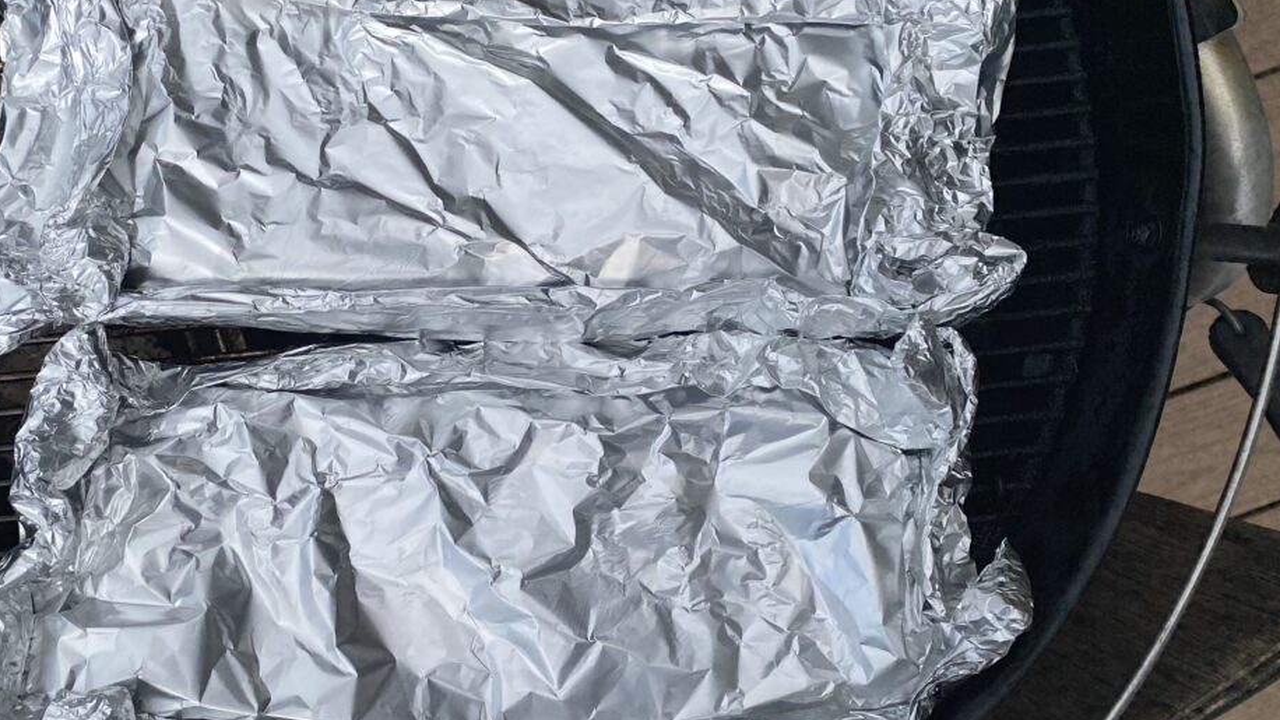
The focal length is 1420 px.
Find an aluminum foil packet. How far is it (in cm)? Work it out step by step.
Pixel: (486, 122)
Opposite edges: (0, 113), (990, 130)
Span in the image = sqrt((990 - 0)**2 + (130 - 113)**2) = 990 px
Physical span ~ 36.0 cm
Depth = focal length * physical span / span in the image = 1420 * 36.0 / 990 = 51.6 cm
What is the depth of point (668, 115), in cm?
51.8
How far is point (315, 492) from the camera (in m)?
0.51
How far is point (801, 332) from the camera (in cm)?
53.2
